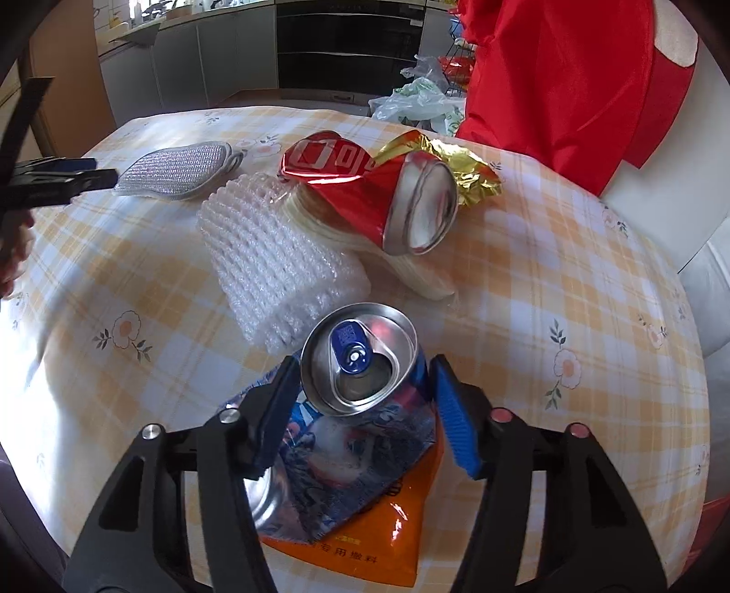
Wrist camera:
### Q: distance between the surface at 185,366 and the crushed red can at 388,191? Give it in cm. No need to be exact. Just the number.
15

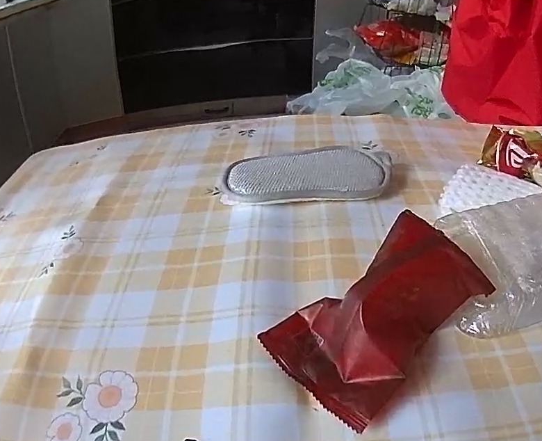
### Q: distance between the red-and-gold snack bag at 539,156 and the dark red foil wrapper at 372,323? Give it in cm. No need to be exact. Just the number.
23

